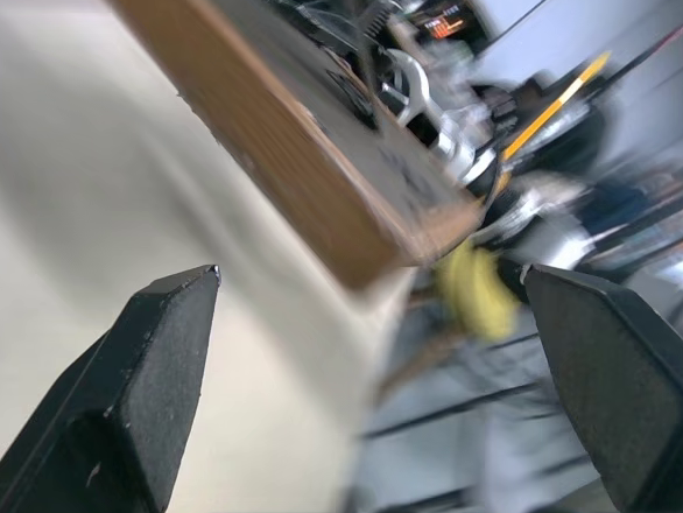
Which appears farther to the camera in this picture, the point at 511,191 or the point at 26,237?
the point at 511,191

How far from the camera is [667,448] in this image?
63 mm

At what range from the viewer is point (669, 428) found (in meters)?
0.06

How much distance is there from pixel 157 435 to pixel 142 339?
0.050ft

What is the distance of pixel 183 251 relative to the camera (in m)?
0.28

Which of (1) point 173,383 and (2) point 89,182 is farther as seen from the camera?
(2) point 89,182

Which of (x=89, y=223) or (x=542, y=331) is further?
(x=89, y=223)

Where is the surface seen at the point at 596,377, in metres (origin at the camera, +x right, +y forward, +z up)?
(0.044, 0.079, -0.021)

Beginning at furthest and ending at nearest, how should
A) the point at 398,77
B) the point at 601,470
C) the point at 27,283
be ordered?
1. the point at 398,77
2. the point at 27,283
3. the point at 601,470

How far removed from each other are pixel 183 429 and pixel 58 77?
0.24 meters

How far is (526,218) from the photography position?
37.3cm

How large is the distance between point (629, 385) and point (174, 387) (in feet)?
0.24

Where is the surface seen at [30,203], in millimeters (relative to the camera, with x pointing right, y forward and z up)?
(-140, 203, 24)

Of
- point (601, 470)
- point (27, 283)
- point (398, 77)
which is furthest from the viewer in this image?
point (398, 77)

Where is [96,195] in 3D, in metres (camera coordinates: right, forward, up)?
(-0.127, 0.235, 0.032)

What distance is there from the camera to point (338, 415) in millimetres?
343

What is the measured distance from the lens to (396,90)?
293mm

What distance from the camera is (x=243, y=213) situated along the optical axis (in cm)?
34.6

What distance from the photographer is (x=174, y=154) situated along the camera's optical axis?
30.2cm

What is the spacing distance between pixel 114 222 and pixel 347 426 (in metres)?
0.22

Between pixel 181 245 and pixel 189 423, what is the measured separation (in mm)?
206

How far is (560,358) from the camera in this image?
0.299 ft

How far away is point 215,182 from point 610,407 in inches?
11.79
